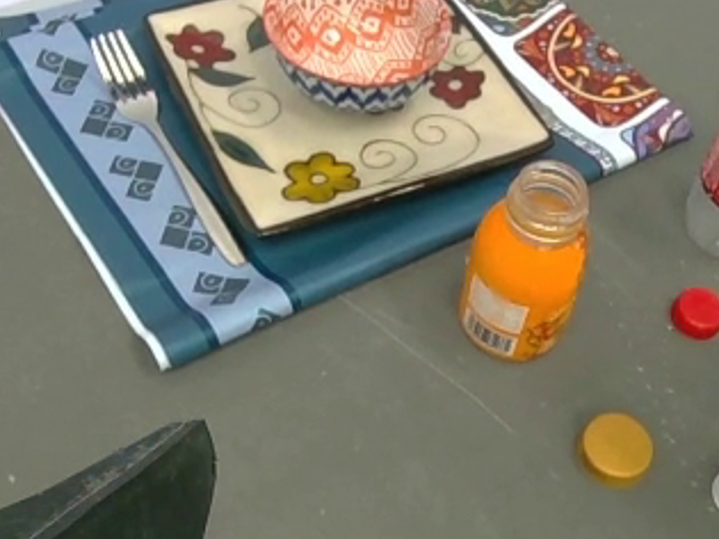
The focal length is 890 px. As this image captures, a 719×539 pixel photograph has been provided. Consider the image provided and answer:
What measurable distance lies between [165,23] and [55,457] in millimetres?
312

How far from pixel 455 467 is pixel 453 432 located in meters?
0.02

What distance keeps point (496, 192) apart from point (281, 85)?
0.529 feet

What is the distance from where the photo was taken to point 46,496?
0.11 metres

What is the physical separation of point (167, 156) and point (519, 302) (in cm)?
25.2

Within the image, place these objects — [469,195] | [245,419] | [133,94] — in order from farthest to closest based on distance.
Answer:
[133,94]
[469,195]
[245,419]

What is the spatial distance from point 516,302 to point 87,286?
9.56 inches

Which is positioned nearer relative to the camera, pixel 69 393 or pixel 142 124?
pixel 69 393

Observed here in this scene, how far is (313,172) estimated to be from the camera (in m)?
0.56

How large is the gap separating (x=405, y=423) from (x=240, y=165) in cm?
19.1

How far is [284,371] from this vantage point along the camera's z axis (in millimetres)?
495

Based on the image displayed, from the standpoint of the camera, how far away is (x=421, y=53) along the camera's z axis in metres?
0.59

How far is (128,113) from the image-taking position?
1.971 feet

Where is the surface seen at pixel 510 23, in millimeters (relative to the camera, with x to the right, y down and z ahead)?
(115, -185, 677)

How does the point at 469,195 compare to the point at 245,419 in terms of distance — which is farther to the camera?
the point at 469,195

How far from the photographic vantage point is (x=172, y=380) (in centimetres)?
48.8

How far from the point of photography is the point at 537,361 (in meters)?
0.51

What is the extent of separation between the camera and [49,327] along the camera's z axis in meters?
0.51

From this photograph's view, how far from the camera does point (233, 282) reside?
525mm

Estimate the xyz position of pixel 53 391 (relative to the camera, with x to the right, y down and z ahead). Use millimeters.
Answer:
(-159, 65, 482)

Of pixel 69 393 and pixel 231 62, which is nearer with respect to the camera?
pixel 69 393

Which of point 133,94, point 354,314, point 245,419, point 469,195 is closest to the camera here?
point 245,419

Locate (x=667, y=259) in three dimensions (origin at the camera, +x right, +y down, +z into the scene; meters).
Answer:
(0.197, -0.007, 0.554)
